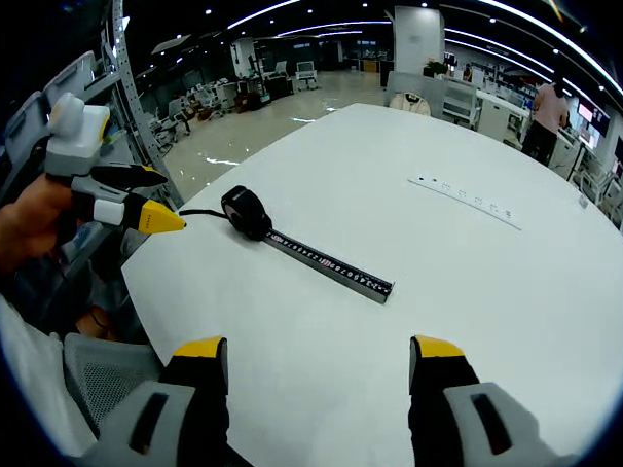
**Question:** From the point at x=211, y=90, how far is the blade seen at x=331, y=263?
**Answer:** Approx. 5.643 m.

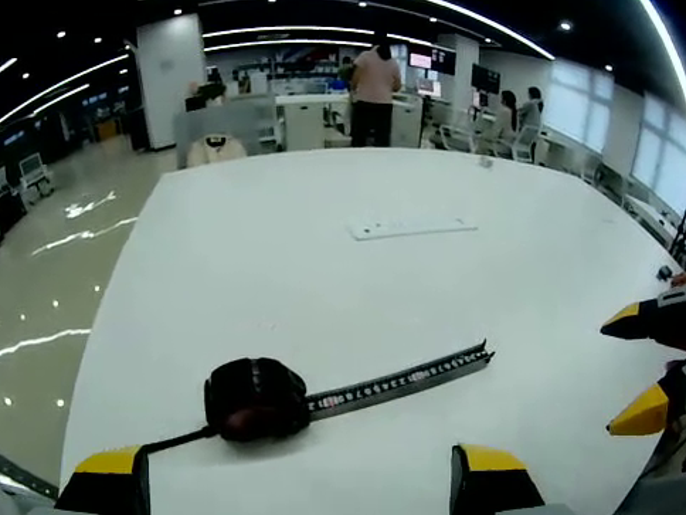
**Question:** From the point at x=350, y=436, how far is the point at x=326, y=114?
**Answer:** Approx. 3.476 m.

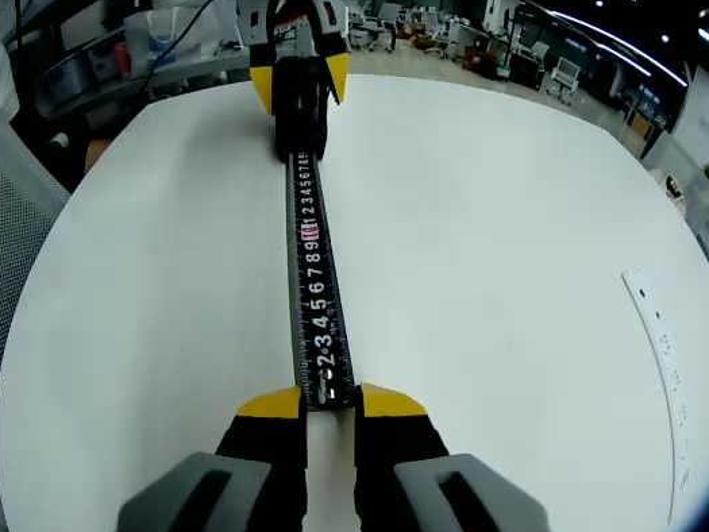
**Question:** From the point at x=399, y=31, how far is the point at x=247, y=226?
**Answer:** Approx. 5.661 m.

